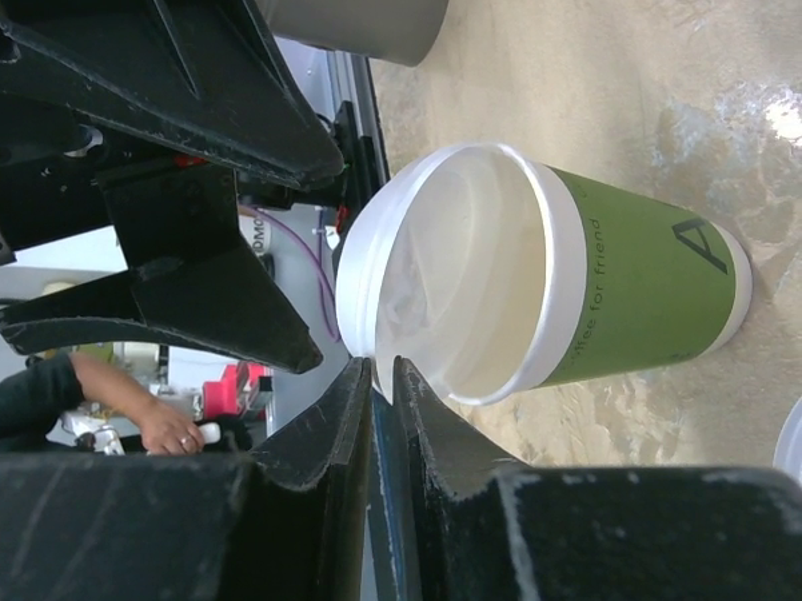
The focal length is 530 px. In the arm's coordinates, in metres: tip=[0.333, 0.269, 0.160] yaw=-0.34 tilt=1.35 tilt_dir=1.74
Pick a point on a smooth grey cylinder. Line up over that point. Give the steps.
Smooth grey cylinder: pixel (376, 16)
Going straight down, the gripper lands at: (479, 368)
Offset right in the image ~ -0.214 m
Offset up in the image ~ 0.284 m
Image right, in the arm's axes = (cos(yaw), sin(yaw)) = (cos(-0.34), sin(-0.34)) = (0.943, -0.333)
Image up, in the arm's axes = (-sin(yaw), cos(yaw)) = (0.333, 0.943)
Move = offset right * image right + offset up * image up = -0.214 * (0.943, -0.333) + 0.284 * (0.333, 0.943) = (-0.107, 0.339) m
Goal = tip + move = (0.333, 0.269) + (-0.107, 0.339) = (0.226, 0.608) m
Distance to move = sqrt((-0.107)**2 + 0.339**2) = 0.355 m
Lined up to begin with (within 0.02 m)? 0.355 >= 0.02, so no
